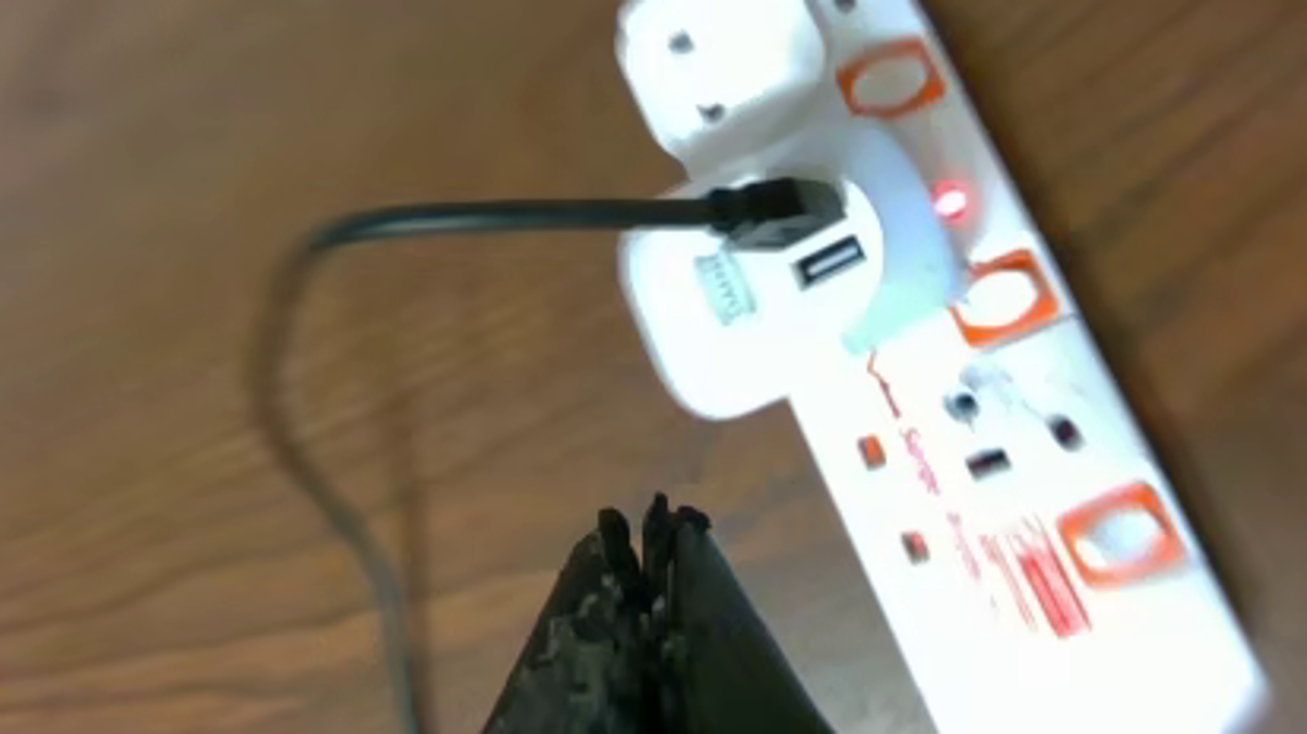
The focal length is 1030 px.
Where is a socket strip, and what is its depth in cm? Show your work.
Pixel: (1033, 558)
Endpoints: (804, 433), (1075, 303)
Span in the image = √((1075 − 804)² + (433 − 303)²) = 301 px
Physical span ≈ 6.6 cm
Depth = focal length × physical span / span in the image = 1030 × 6.6 / 301 = 22.6 cm
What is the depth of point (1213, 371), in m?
0.226
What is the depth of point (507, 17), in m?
0.306
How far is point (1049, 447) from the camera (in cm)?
21.6
